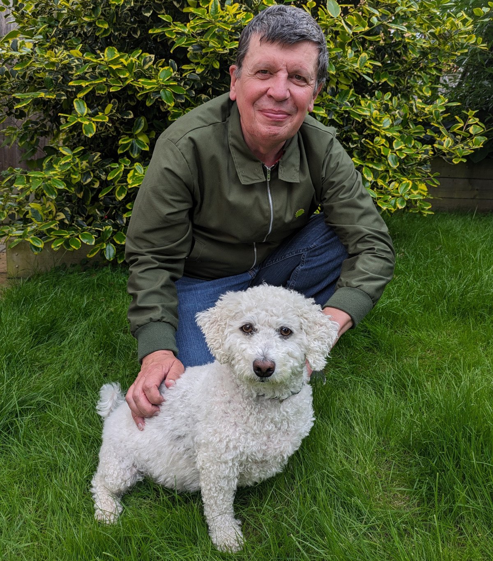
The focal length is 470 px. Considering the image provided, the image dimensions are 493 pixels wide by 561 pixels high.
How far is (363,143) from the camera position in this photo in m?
3.85

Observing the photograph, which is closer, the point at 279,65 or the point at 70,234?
the point at 279,65

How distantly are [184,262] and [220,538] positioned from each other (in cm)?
139

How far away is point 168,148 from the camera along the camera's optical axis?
232 cm

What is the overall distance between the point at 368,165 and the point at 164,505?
2832 mm

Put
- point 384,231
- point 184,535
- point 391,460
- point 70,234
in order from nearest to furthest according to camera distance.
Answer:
point 184,535, point 391,460, point 384,231, point 70,234

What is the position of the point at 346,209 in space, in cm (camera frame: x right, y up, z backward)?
(54, 38, -252)

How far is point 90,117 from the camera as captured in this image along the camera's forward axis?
10.4 feet

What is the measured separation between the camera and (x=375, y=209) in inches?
103

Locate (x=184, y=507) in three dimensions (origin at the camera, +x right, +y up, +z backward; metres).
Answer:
(-0.25, -0.90, -1.86)

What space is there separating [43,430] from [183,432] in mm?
827

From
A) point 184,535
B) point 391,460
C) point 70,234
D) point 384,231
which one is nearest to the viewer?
point 184,535

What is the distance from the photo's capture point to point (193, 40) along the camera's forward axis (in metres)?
3.07

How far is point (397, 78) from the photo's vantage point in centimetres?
396

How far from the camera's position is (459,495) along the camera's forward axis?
1804 millimetres

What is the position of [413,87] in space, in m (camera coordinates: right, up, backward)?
(1.43, 1.65, -4.01)

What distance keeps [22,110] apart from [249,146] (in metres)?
2.23

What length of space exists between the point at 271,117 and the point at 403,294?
1.75m

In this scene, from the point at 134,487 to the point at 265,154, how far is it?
1700 mm

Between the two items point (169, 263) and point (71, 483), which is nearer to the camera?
point (71, 483)

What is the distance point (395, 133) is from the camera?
3578 mm

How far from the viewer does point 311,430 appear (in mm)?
2227

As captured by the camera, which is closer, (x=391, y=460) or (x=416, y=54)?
(x=391, y=460)
